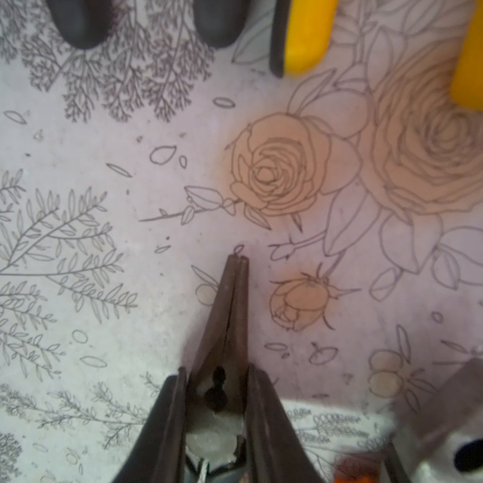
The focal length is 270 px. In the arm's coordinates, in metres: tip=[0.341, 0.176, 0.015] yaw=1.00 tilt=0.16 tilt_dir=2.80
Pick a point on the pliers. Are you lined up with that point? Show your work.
Pliers: pixel (217, 431)
Spot straight below the gripper: (215, 391)
Error right in the picture ≈ 0.001 m
Error up in the picture ≈ -0.005 m
Picture right, in the arm's axes = (cos(yaw), sin(yaw)) = (cos(1.00), sin(1.00)) = (0.540, 0.841)
Picture up, in the arm's axes = (-sin(yaw), cos(yaw)) = (-0.841, 0.540)
Move = error right × picture right + error up × picture up = 0.001 × (0.540, 0.841) + (-0.005) × (-0.841, 0.540) = (0.005, -0.002) m
Goal = tip + move = (0.341, 0.176) + (0.005, -0.002) = (0.346, 0.174) m
Distance to move = √(0.005² + (-0.002)²) = 0.005 m
Lined up (within 0.02 m)? 0.005 < 0.02, so yes
